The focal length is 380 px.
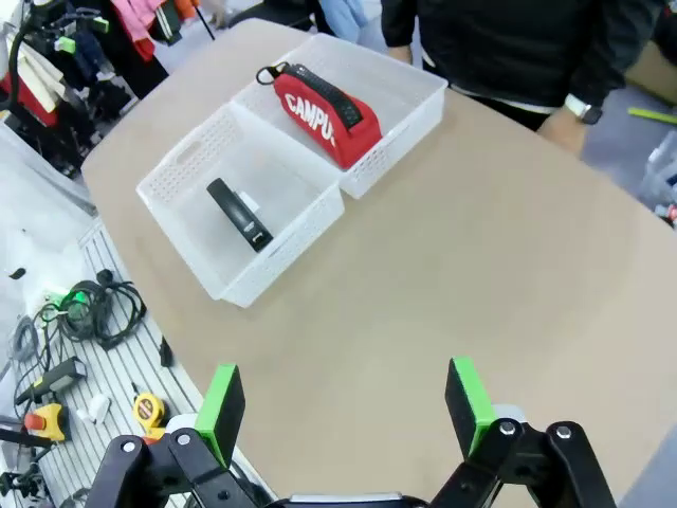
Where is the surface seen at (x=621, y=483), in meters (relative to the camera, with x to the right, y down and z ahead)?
(0.314, 0.246, 0.289)

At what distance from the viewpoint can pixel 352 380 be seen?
0.430m

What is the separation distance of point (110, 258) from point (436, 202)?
75.8 cm

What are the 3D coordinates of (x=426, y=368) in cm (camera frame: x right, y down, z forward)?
(9.8, 12.0, 41.3)

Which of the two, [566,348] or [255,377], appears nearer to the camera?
[566,348]

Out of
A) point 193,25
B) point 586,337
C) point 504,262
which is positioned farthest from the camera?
point 193,25

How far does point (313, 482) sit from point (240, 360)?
0.181m

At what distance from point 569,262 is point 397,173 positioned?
0.265 m

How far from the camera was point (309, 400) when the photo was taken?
0.433 metres

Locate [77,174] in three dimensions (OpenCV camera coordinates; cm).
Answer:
(-189.2, -63.5, 227.7)

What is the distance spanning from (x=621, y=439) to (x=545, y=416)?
10.4cm

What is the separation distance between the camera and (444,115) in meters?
0.553

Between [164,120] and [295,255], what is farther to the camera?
[164,120]

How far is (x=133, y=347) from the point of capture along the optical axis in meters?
0.689

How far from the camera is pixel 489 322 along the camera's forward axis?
1.358 ft

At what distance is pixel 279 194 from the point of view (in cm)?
56.9

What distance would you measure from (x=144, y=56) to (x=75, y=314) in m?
1.405

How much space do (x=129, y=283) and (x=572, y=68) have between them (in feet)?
3.088

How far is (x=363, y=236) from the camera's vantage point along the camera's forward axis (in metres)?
0.504

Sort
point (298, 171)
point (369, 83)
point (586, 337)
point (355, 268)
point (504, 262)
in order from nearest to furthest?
point (586, 337), point (504, 262), point (355, 268), point (298, 171), point (369, 83)

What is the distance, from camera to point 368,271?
0.481 meters

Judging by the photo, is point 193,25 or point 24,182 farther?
point 193,25

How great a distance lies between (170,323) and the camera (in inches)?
20.87
